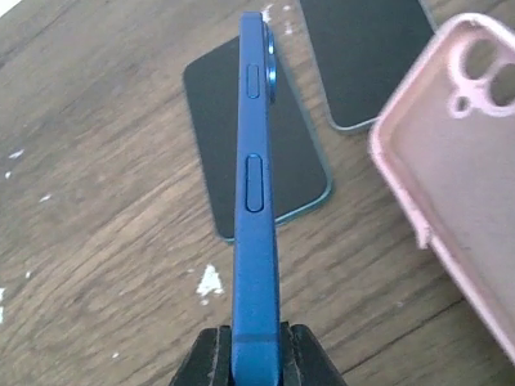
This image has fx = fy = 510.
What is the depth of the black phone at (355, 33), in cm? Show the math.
Real size ≈ 7.0 cm
Edges: (311, 45), (427, 14)
Size in the image = √((427 − 311)² + (45 − 14)²) = 120 px
Depth = focal length × real size / size in the image = 510 × 7.0 / 120 = 29.8 cm
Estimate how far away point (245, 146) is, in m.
0.112
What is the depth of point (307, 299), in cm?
24.8
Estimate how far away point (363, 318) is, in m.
0.231
